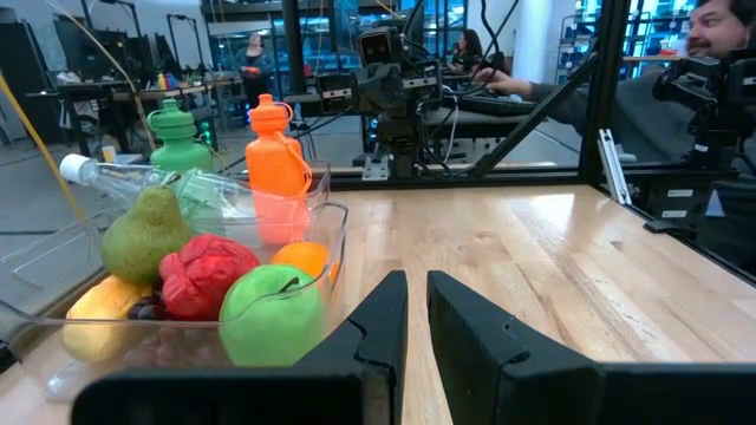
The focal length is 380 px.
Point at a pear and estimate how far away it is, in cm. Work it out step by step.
Location: (148, 234)
Endpoints: (118, 276), (175, 196)
Size in pixels = sqrt((175 - 118)**2 + (276 - 196)**2) = 98 px
Real size ~ 8.4 cm
Distance = focal length * real size / size in pixels = 380 * 8.4 / 98 = 32.6 cm
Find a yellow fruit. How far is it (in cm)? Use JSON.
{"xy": [96, 341], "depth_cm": 27.9}
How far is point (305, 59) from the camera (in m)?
1.195
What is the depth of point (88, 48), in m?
4.016
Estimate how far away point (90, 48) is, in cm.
402.6
